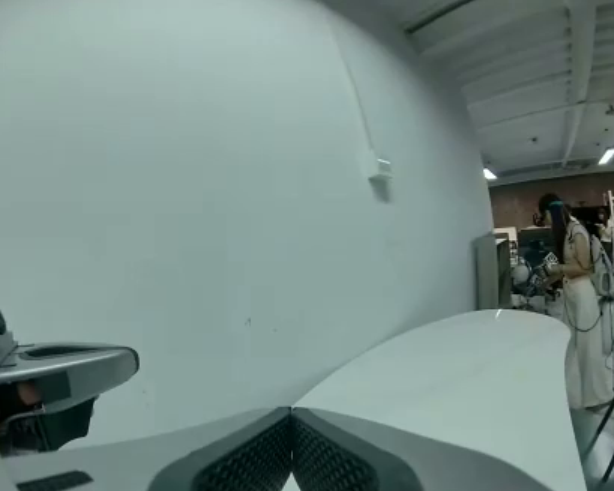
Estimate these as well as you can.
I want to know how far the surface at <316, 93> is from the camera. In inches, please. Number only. 26.0
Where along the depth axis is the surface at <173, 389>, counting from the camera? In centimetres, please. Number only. 33.3
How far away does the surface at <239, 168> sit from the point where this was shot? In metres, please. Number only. 0.488
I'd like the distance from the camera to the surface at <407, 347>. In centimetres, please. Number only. 63.2
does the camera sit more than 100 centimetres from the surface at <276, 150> no
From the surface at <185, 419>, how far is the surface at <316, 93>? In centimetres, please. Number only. 90.5
